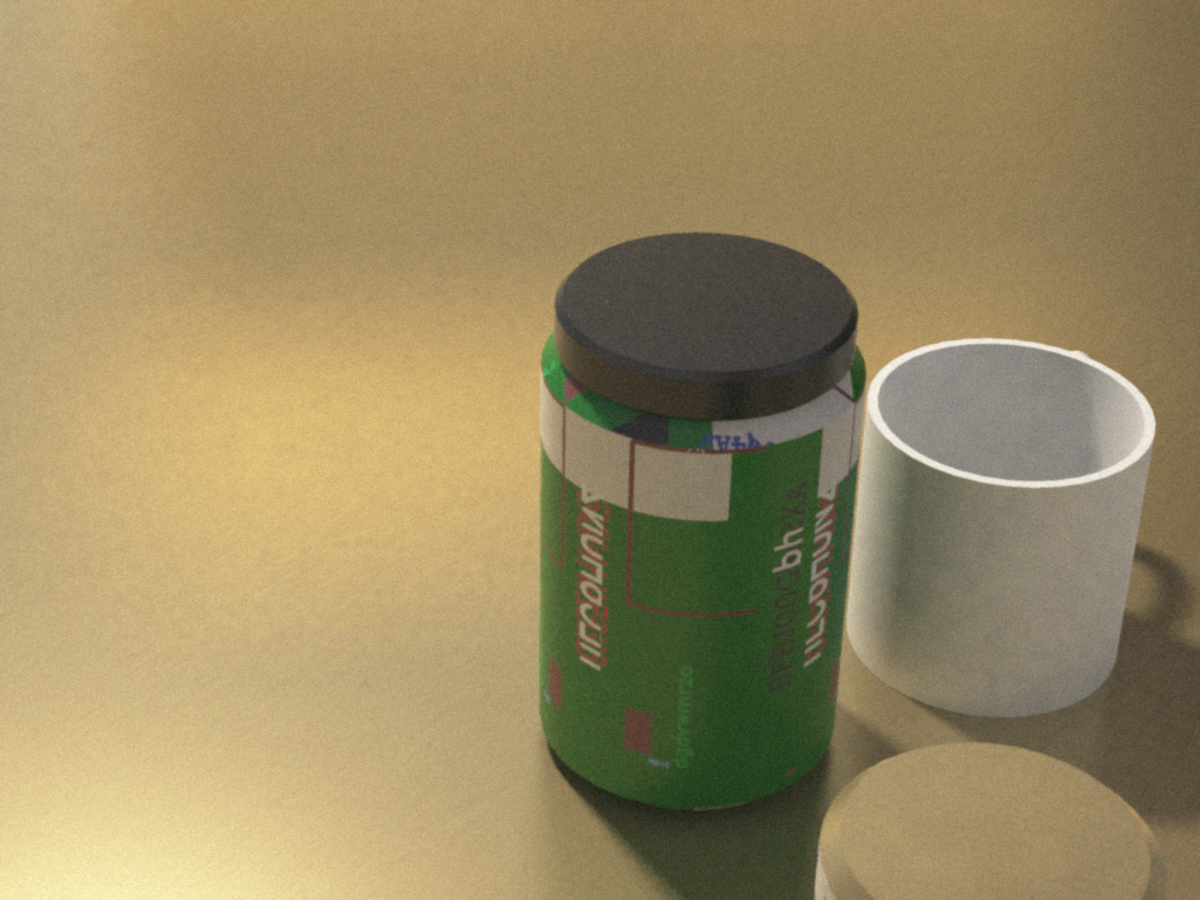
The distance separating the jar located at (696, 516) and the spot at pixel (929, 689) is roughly 13.9cm.
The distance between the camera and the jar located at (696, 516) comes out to 60.4cm.
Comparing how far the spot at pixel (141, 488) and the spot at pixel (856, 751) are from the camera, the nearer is the spot at pixel (856, 751).
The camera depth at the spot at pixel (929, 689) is 70.6cm.
